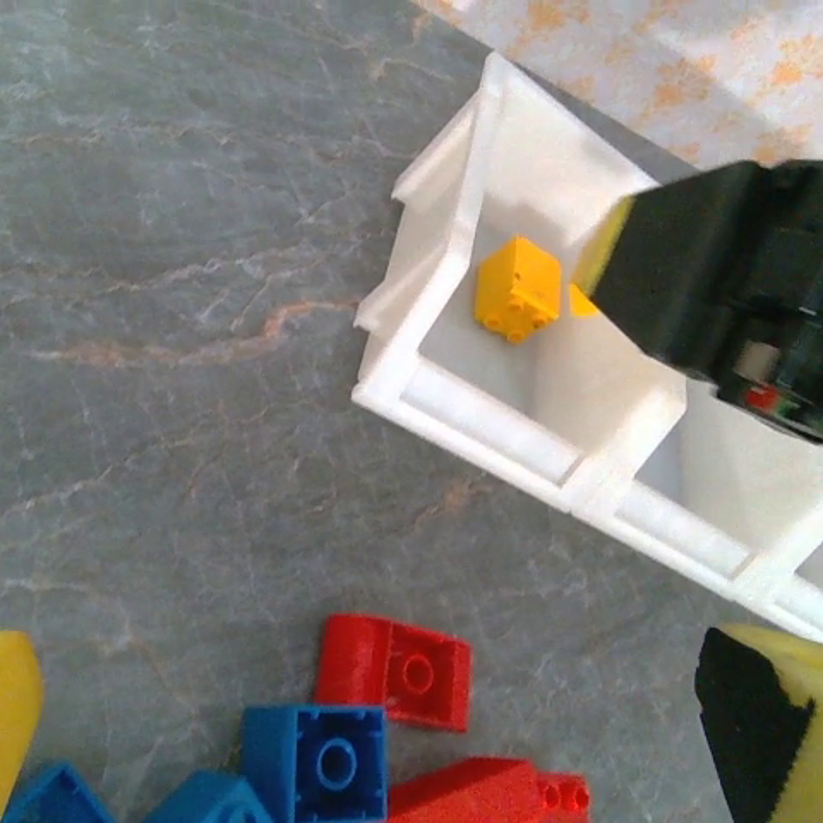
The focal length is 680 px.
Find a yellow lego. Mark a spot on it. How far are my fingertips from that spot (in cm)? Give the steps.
Where the fingertips would meet: at (363, 662), depth ≈ 9.4 cm
Yellow lego: at (518, 299), depth ≈ 33.8 cm
Ahead = object depth − fingertip depth = 33.8 − 9.4 = 24.4 cm
Right of the fingertips ≈ 8.1 cm
Down from the fingertips ≈ -9.2 cm
Distance = √(ahead² + right² + down²) = √(24.4² + 8.1² + (-9.2)²) = 27.3 cm
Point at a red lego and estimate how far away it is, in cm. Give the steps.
Pixel: (410, 669)
Opposite edges: (321, 654), (470, 687)
Size in pixels = √((470 − 321)² + (687 − 654)²) = 153 px
Physical size ≈ 5.9 cm
Depth = focal length × physical size ÷ size in pixels = 680 × 5.9 ÷ 153 = 26.2 cm
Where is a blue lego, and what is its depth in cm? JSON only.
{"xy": [312, 758], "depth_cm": 19.6}
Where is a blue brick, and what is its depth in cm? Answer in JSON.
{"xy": [57, 798], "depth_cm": 17.9}
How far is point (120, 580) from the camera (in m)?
0.223
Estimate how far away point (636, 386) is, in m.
0.295
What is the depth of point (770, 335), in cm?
17.8
